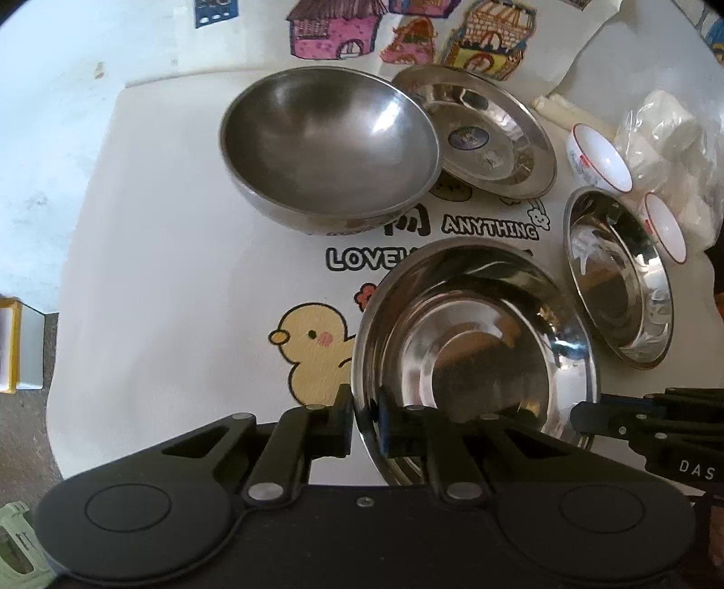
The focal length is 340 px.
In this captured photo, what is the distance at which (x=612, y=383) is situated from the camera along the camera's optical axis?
227mm

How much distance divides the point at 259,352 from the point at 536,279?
0.173 m

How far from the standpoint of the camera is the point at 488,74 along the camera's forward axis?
0.894ft

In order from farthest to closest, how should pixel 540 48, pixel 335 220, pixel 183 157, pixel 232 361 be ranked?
pixel 540 48, pixel 183 157, pixel 232 361, pixel 335 220

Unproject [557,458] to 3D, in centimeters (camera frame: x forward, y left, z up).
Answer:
(6.6, -4.6, -3.6)

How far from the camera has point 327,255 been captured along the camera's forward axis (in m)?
0.206

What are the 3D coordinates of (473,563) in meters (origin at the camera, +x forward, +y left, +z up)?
(0.041, -0.017, -0.040)

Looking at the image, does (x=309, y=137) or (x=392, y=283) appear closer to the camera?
(x=392, y=283)

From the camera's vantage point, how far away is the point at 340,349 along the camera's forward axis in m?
0.192

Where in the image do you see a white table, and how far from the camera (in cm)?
(172, 254), 18.5 cm

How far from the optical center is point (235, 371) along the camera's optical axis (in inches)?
6.91

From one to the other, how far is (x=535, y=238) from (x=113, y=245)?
31.5 centimetres

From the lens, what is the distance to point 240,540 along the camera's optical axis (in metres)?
0.045

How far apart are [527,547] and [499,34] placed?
36.8 centimetres

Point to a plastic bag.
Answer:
(670,150)

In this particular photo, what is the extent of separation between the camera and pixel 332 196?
0.184 m

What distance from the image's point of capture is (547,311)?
0.656ft

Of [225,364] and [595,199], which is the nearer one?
[225,364]

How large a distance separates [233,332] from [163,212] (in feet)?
0.324
